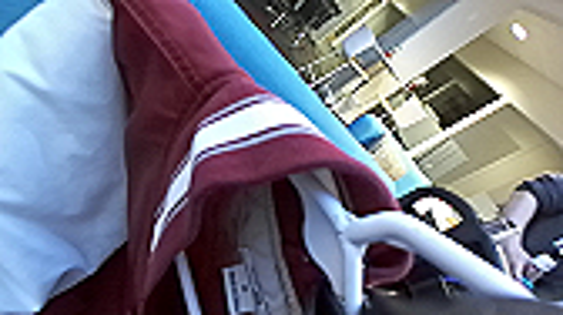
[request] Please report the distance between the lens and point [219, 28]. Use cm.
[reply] I'd say 70.4 cm.
